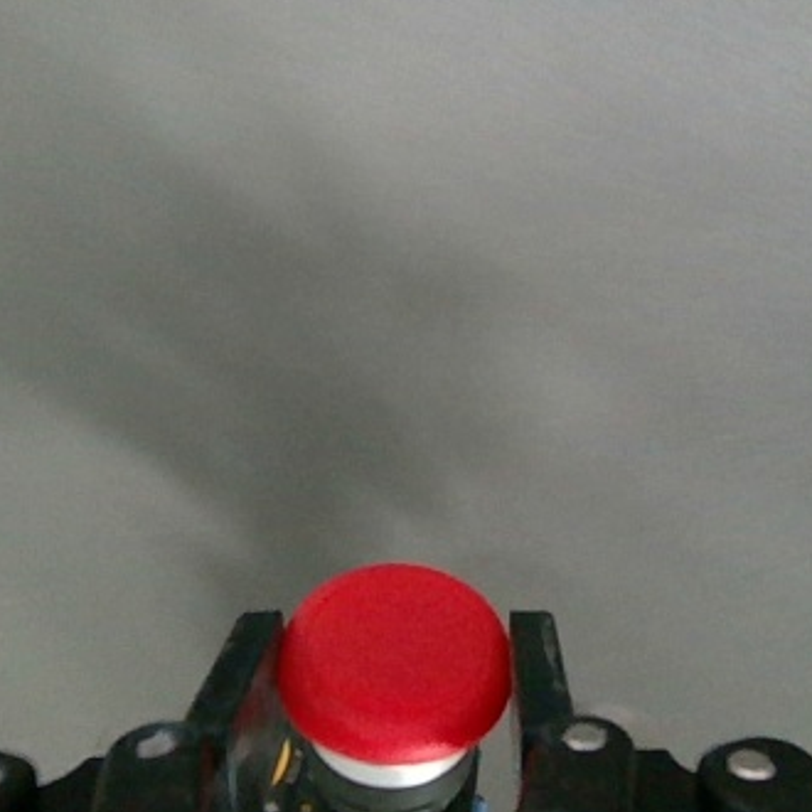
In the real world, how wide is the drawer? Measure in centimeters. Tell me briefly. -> I can't see the drawer here.
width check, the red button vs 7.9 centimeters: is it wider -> nope
